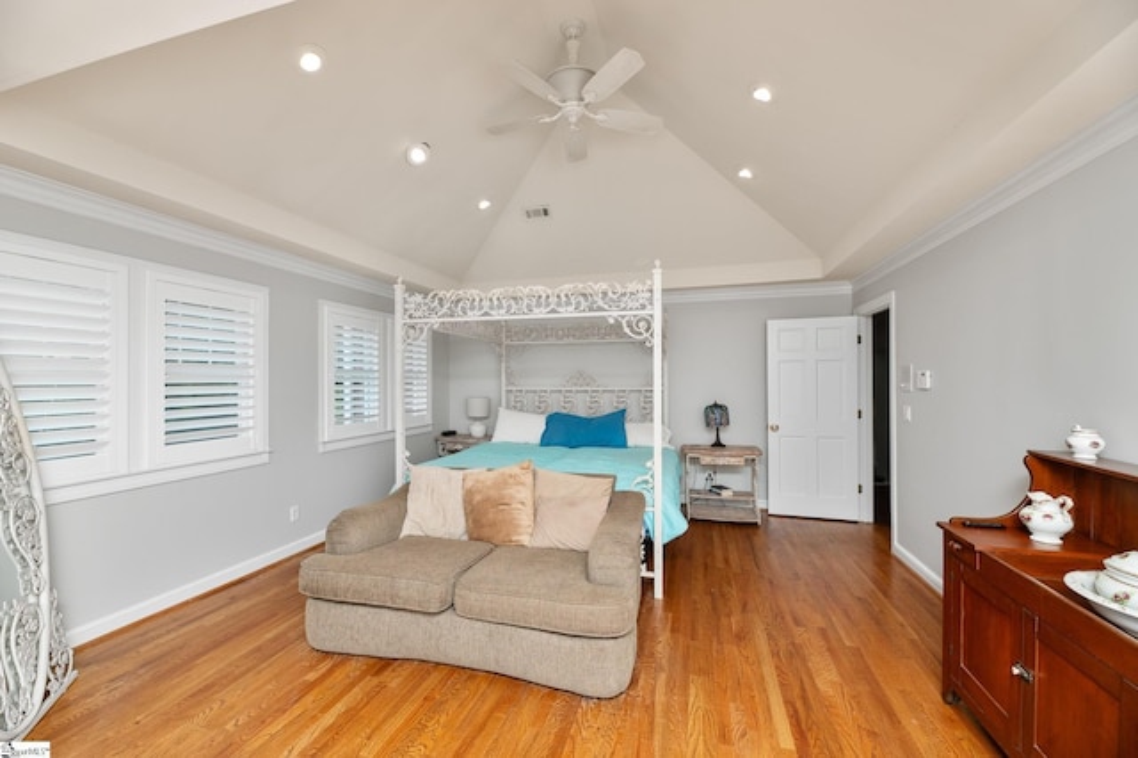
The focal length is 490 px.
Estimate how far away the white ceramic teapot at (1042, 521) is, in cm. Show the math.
Edges: (1018, 517), (1073, 517)
Real size ~ 21.1 cm
Apparent size = 1073 - 1018 = 55 px
Depth = focal length * real size / apparent size = 490 * 21.1 / 55 = 188.0 cm
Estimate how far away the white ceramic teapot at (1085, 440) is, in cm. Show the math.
Edges: (1065, 442), (1105, 442)
Real size ~ 15.3 cm
Apparent size = 1105 - 1065 = 40 px
Depth = focal length * real size / apparent size = 490 * 15.3 / 40 = 187.4 cm
